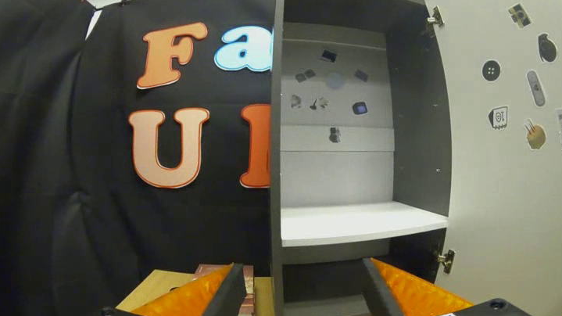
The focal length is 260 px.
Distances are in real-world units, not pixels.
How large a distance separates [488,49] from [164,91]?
1018 millimetres

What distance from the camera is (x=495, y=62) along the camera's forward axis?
0.271m

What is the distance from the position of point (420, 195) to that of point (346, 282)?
12.63 inches

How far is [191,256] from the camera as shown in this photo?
2.888 feet

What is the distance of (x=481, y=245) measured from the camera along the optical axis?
31.3cm

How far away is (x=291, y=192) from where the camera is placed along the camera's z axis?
699mm

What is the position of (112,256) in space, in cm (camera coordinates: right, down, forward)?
(-73.9, 48.4, 82.4)

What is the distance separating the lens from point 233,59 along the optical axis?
903mm

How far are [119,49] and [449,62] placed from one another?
4.059 ft

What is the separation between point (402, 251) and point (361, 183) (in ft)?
0.863

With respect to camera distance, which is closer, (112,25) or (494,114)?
(494,114)

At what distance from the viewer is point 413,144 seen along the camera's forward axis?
60.4 cm

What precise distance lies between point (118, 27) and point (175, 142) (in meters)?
0.759

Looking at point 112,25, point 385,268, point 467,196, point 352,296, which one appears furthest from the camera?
point 112,25

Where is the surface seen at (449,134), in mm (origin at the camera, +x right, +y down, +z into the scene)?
(360, -54, 444)

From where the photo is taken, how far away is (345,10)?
564mm

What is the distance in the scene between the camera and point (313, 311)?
0.440m

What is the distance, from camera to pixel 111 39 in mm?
857

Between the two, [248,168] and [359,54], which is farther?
[248,168]

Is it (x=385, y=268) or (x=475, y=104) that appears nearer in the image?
(x=385, y=268)

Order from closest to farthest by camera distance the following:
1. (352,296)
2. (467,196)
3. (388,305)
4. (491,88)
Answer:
(388,305), (491,88), (467,196), (352,296)

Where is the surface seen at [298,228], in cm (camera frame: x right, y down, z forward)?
(3.1, 15.1, 45.1)

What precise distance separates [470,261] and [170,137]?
0.992 meters
